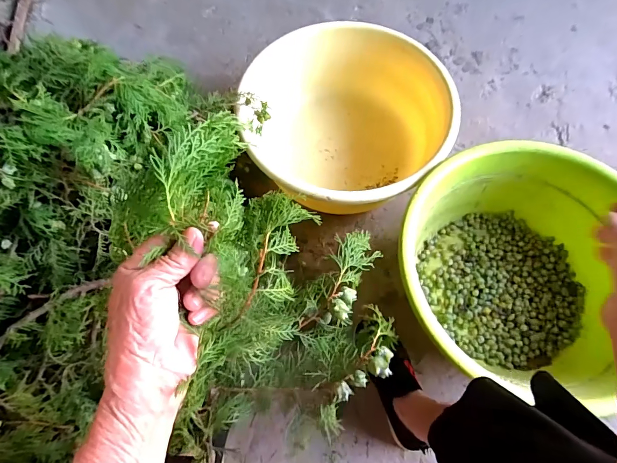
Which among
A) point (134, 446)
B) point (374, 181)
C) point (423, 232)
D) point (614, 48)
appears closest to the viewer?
point (134, 446)

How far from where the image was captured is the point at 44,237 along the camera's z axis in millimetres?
507

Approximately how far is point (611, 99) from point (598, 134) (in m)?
0.120

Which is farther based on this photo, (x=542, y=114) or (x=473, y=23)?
(x=473, y=23)

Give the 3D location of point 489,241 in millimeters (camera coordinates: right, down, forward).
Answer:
(393, 23, 769)

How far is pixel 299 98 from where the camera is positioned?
86.5 cm

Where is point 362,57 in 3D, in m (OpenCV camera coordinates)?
(0.125, -0.404, 0.822)

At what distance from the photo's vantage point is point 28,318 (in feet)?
1.549

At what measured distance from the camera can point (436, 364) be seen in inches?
27.72

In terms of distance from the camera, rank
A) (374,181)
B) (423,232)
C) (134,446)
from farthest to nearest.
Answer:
(374,181) → (423,232) → (134,446)

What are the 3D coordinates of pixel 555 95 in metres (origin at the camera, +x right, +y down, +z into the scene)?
(0.651, -0.359, 0.931)

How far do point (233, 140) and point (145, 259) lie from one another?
113 mm

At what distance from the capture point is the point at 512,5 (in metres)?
1.041

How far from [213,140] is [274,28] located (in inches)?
36.49

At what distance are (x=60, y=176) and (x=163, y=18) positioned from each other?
81.7 cm

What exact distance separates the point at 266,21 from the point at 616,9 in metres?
1.023

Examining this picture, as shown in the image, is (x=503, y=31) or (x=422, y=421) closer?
(x=422, y=421)

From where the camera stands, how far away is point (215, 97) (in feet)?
2.281

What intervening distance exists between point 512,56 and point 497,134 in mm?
261

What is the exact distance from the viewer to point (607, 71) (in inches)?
37.33

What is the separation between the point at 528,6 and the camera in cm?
103.4

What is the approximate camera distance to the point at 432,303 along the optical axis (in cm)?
73.0

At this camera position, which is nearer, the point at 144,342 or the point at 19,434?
the point at 144,342
